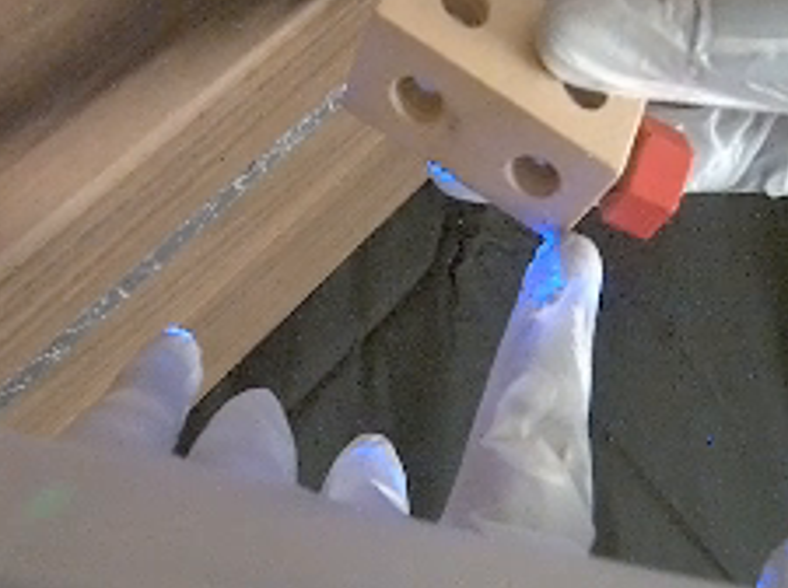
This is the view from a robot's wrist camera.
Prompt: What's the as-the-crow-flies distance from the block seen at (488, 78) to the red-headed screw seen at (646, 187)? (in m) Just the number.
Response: 0.041

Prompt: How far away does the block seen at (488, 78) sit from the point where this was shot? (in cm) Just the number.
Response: 15.6

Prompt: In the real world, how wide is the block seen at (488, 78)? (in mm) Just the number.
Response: 33

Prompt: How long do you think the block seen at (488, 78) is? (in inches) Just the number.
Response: 2.3

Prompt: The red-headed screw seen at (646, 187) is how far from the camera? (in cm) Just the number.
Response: 16.8

